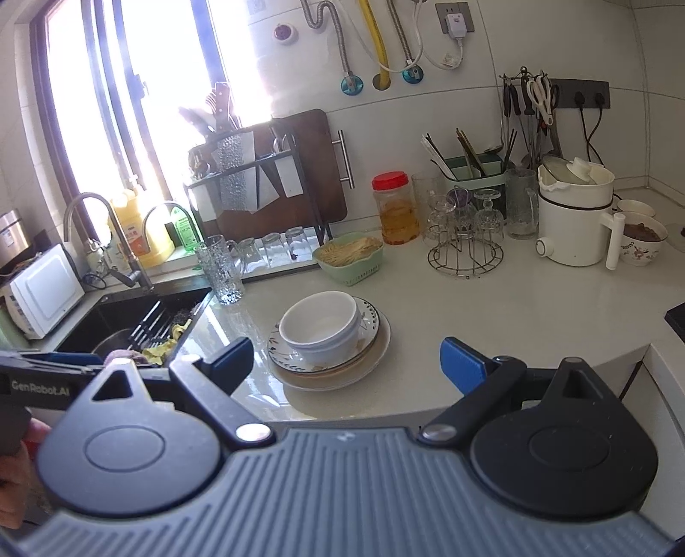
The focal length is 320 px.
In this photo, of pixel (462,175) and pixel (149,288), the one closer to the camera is pixel (462,175).
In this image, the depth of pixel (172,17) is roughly 66.8 cm.
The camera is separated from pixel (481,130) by 73.6 cm.
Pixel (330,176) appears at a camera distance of 77.3 cm.
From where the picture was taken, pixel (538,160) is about 68.4 cm away.
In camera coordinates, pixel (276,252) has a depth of 82.9 cm.
